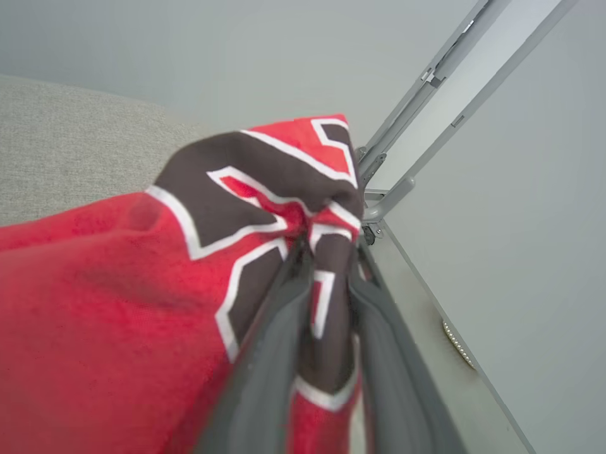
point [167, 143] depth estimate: 32 cm
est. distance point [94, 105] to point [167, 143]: 7 cm
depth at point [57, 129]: 26 cm
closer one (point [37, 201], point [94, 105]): Point [37, 201]
